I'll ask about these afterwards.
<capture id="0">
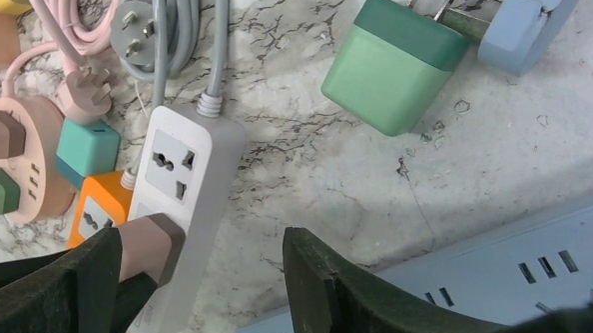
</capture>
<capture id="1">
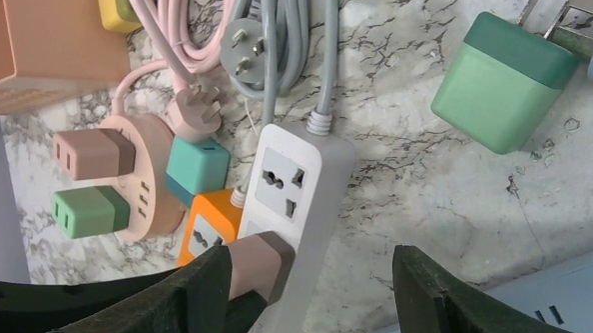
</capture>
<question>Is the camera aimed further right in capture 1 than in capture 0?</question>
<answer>no</answer>
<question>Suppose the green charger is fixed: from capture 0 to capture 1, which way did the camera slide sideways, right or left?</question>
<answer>left</answer>
